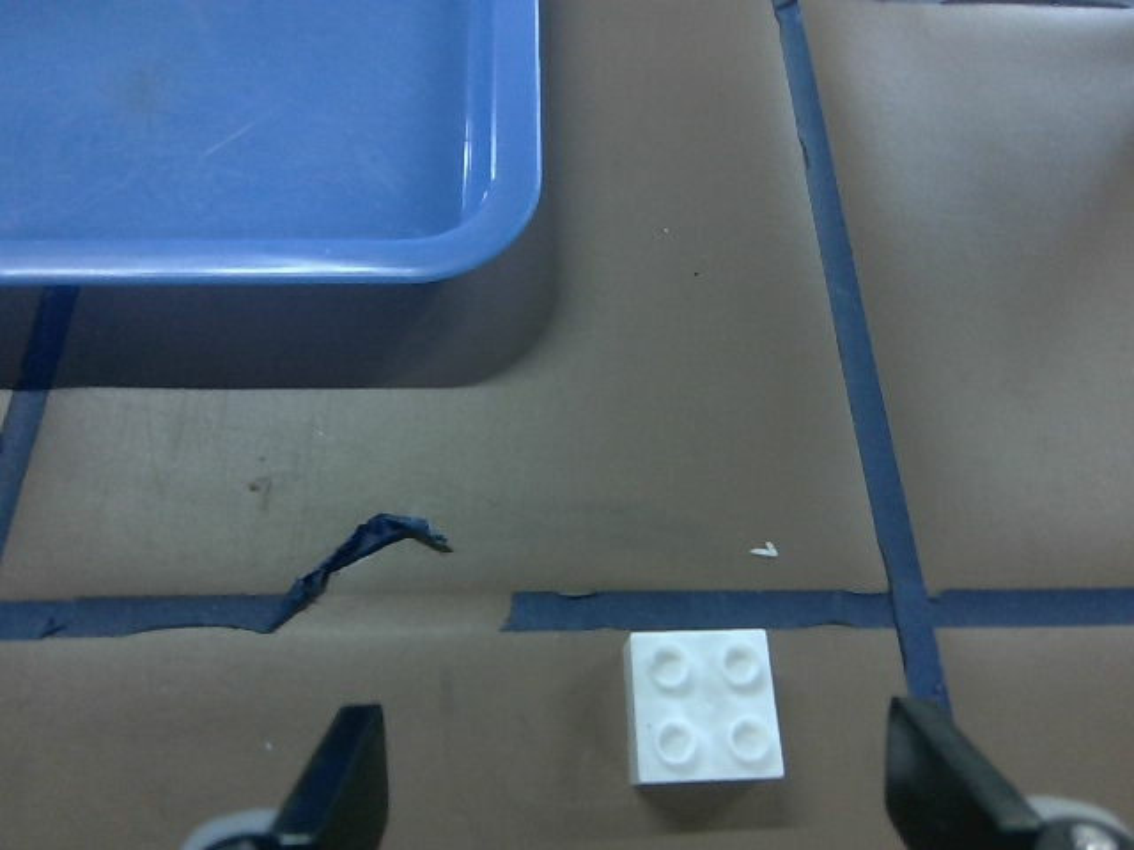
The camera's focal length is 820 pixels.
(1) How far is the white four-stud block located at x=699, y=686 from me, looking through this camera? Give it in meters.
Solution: 0.181
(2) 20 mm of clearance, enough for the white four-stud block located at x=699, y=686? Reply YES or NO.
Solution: NO.
